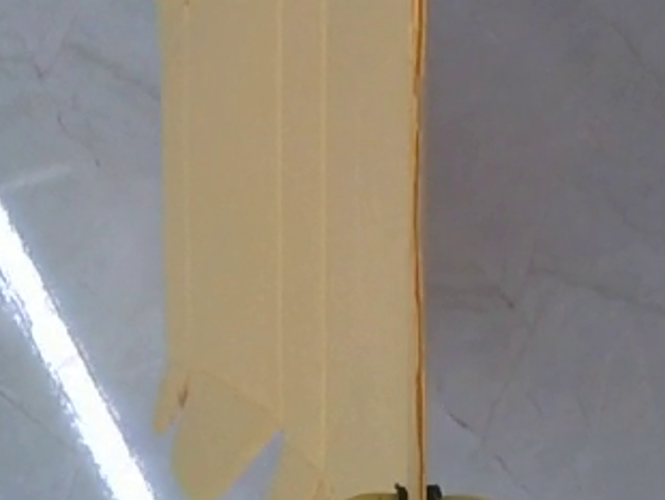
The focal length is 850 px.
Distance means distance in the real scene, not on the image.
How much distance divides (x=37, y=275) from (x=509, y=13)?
0.785 ft

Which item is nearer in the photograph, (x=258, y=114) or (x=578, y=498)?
(x=258, y=114)

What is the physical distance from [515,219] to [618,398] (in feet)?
0.283

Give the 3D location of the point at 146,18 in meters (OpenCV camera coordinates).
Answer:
(-0.084, -0.105, 0.389)

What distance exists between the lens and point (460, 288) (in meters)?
0.359

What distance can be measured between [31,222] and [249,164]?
0.617 feet

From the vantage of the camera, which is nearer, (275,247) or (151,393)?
(275,247)

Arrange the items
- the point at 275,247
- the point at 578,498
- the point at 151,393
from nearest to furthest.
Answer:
the point at 275,247
the point at 578,498
the point at 151,393

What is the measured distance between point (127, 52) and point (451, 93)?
0.148 m

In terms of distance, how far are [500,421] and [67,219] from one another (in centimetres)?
21.0

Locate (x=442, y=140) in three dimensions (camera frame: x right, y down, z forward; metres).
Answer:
(0.048, -0.048, 0.363)

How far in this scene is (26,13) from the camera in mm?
398

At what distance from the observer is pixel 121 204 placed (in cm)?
38.4

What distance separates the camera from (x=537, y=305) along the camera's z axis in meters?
0.352

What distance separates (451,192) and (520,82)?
56 mm

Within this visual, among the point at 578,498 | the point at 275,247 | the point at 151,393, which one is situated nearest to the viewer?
the point at 275,247

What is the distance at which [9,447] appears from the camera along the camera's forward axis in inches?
15.18

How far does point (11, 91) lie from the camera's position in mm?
396

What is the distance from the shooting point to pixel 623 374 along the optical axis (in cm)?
34.5

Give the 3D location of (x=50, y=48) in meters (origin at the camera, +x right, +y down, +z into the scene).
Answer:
(-0.128, -0.092, 0.395)

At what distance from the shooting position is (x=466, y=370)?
35.6cm

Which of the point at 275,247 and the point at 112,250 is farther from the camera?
the point at 112,250

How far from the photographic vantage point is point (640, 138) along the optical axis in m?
0.349
